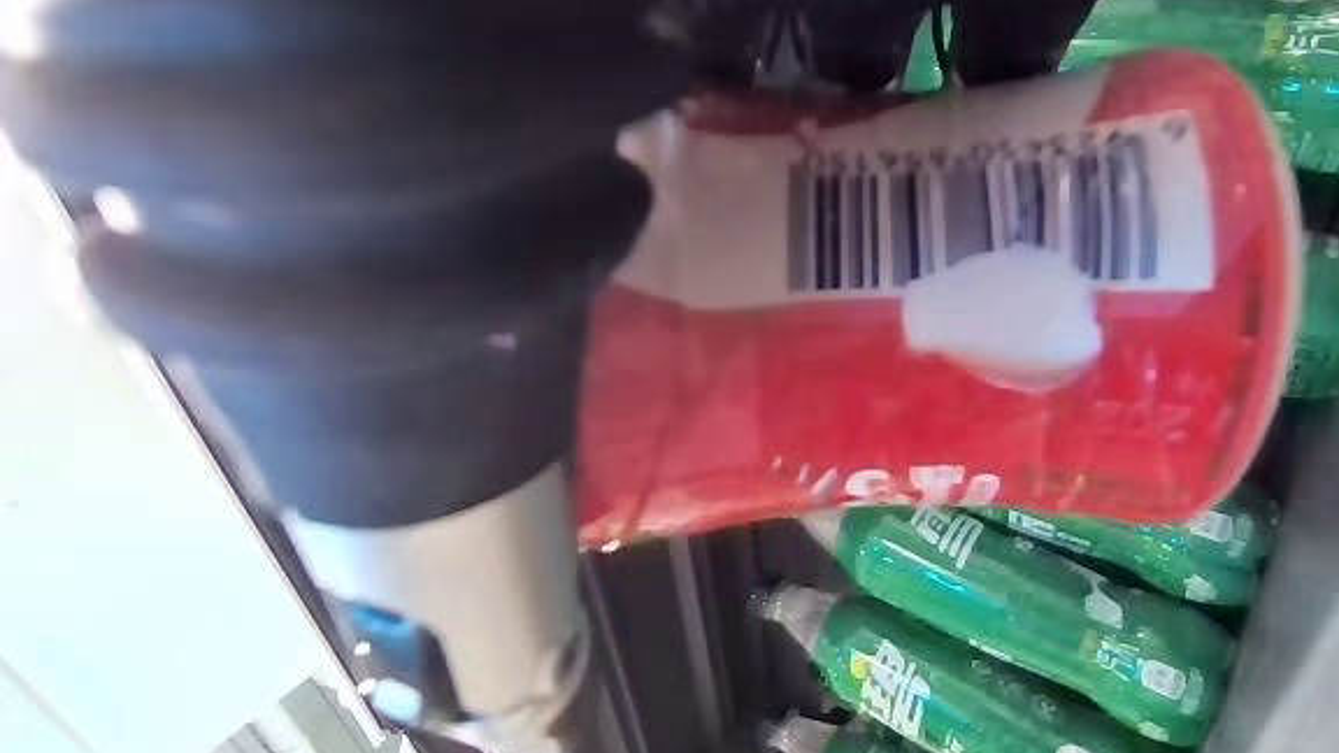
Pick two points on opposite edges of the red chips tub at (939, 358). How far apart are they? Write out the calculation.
Actual size ≈ 5.0 cm
Edges: (929, 101), (946, 502)
Size in the image = √((946 − 929)² + (502 − 101)²) = 401 px
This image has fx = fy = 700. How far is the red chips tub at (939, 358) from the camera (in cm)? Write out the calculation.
Distance = focal length × actual size ÷ size in the image = 700 × 5.0 ÷ 401 = 8.7 cm
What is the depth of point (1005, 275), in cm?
8.1
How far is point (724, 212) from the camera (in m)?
0.084
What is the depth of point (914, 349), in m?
0.083
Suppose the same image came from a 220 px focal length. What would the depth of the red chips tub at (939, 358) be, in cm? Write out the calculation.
Distance = focal length × actual size ÷ size in the image = 220 × 5.0 ÷ 401 = 2.7 cm
